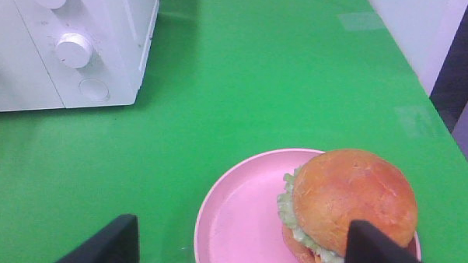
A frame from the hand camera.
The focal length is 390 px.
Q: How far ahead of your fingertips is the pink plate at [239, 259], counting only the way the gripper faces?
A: Approximately 21 centimetres.
